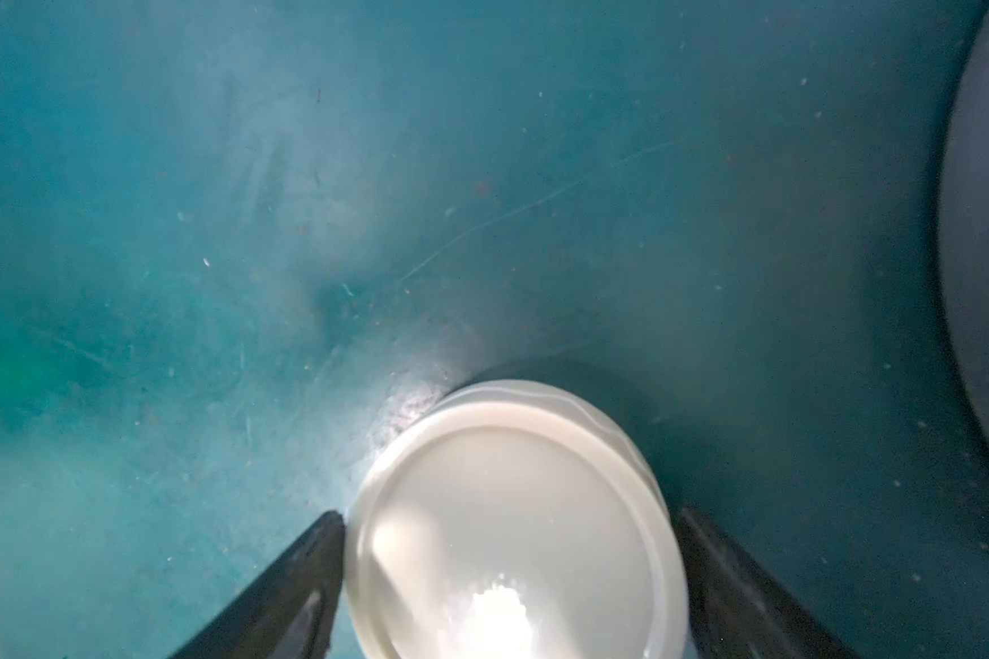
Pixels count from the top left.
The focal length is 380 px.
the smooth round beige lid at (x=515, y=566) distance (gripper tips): 1 centimeter
